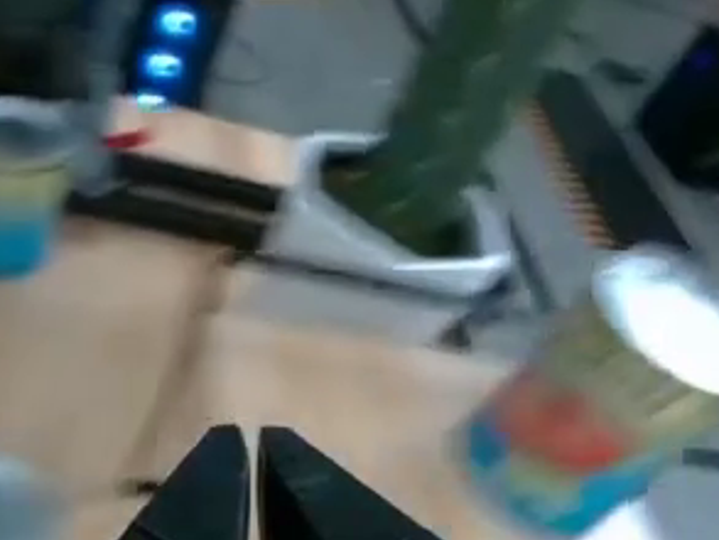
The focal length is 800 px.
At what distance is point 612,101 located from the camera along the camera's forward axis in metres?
3.685

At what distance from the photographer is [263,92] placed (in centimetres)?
259.6

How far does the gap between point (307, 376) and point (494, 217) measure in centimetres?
22.8

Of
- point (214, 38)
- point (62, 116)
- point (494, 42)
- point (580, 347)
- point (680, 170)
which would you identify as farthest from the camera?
point (680, 170)

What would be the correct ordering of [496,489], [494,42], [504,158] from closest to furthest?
1. [496,489]
2. [494,42]
3. [504,158]

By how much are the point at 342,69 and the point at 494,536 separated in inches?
108.17

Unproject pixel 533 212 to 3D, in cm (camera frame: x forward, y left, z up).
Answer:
(270.4, -52.4, 17.3)

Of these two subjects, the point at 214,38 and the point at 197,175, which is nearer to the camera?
the point at 197,175

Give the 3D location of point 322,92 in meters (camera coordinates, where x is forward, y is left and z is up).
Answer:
(2.762, 0.136, 0.588)

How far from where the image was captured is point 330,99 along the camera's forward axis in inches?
107.80

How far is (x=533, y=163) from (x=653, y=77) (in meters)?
1.366

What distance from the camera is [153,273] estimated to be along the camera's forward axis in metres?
0.564

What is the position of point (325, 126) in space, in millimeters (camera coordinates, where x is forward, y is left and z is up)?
(2591, 120, 445)

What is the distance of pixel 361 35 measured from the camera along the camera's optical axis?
10.729ft

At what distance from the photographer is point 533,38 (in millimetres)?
434

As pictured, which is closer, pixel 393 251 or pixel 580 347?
pixel 580 347

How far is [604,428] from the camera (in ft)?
1.002

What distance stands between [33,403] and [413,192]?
0.822 ft

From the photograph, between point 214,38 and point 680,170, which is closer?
point 214,38

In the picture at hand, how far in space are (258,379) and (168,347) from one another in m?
0.208

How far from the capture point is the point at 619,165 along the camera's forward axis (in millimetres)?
3232

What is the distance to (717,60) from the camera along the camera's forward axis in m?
3.415

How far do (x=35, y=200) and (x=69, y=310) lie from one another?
77 mm
